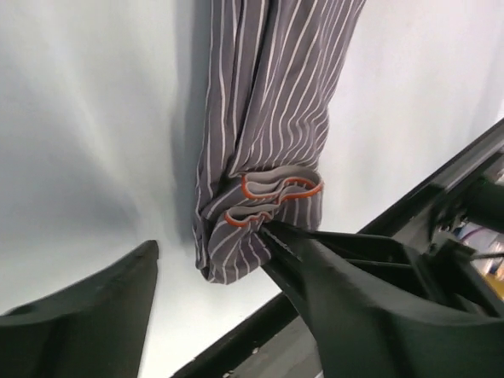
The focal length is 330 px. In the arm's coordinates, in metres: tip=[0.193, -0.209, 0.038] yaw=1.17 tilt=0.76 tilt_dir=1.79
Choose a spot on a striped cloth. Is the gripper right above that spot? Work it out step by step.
Striped cloth: at (277, 50)
Going straight down, the gripper lands at: (212, 231)
Offset right in the picture ≈ 0.031 m
Offset up in the picture ≈ 0.078 m
Picture right, in the arm's axes = (cos(yaw), sin(yaw)) = (cos(1.17), sin(1.17)) = (0.390, 0.921)
Picture up, in the arm's axes = (-sin(yaw), cos(yaw)) = (-0.921, 0.390)
Move = offset right × picture right + offset up × picture up = 0.031 × (0.390, 0.921) + 0.078 × (-0.921, 0.390) = (-0.060, 0.059) m
New position = tip + move = (0.193, -0.209) + (-0.060, 0.059) = (0.133, -0.150) m
Length of the move = √((-0.060)² + 0.059²) = 0.084 m
Lined up (within 0.02 m)? 0.084 ≥ 0.02, so no
